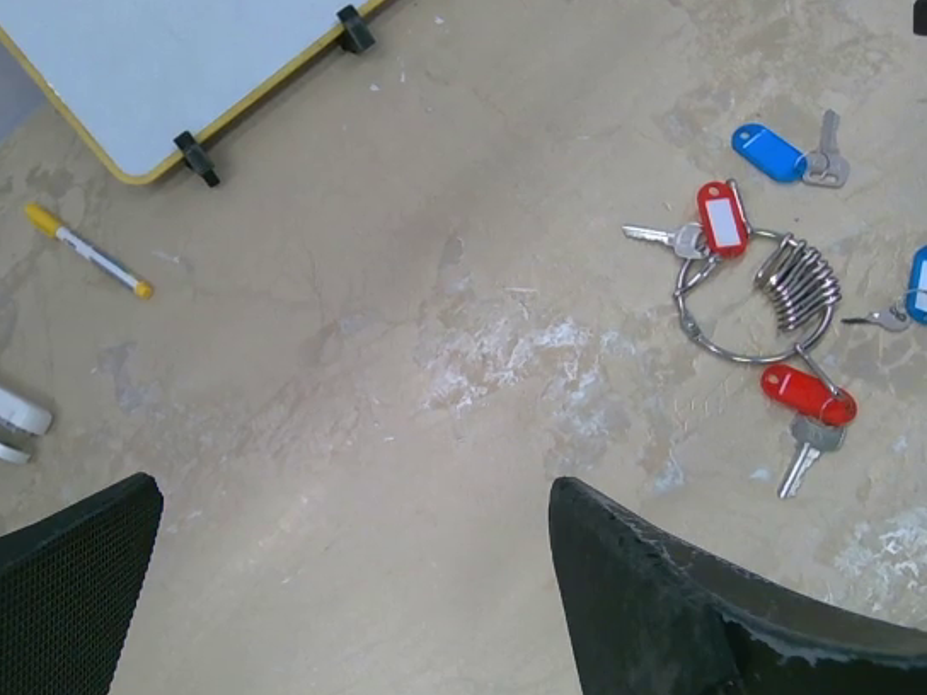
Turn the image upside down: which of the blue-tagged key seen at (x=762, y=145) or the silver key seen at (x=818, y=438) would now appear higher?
the silver key
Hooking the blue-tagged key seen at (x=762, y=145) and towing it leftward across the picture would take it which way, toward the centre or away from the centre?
toward the centre
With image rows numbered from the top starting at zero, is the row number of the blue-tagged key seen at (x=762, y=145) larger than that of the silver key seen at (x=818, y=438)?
no
